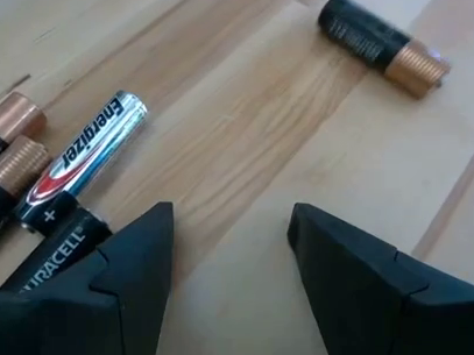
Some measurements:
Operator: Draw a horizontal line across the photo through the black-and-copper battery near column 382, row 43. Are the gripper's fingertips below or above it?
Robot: Below.
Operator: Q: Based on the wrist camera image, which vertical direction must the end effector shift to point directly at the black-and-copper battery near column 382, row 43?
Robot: Up.
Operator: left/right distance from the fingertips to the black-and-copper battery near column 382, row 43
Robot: Right: 5.2 cm.
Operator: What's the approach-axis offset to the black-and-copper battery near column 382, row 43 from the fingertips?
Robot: 3.9 cm.
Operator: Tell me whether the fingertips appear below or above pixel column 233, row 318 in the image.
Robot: Above.
